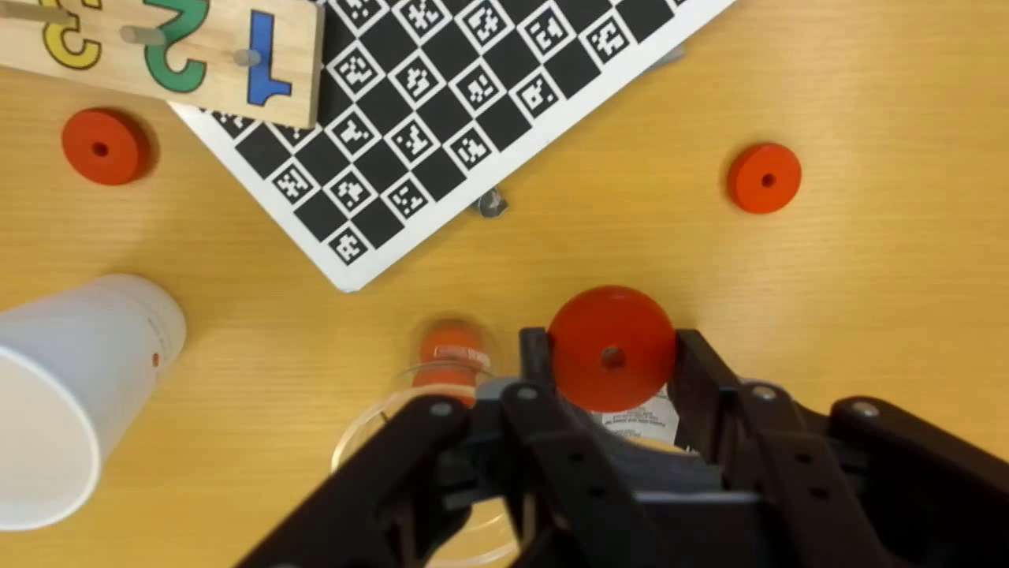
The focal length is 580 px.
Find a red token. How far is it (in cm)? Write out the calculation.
Location: (765, 174)
Opposite edges: (728, 178), (800, 178)
Span in the image = 800 - 728 = 72 px
True span: about 3.6 cm
Distance from the camera = focal length * true span / span in the image = 580 * 3.6 / 72 = 29.0 cm
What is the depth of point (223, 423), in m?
0.351
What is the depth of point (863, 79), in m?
0.294
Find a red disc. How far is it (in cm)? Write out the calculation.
Location: (611, 328)
Opposite edges: (607, 286), (620, 410)
Span in the image = sqrt((620 - 607)^2 + (410 - 286)^2) = 125 px
True span: about 3.8 cm
Distance from the camera = focal length * true span / span in the image = 580 * 3.8 / 125 = 17.6 cm
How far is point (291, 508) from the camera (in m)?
0.378
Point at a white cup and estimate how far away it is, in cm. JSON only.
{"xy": [92, 340], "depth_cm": 24.7}
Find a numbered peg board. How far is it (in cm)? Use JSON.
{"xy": [187, 72], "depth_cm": 25.5}
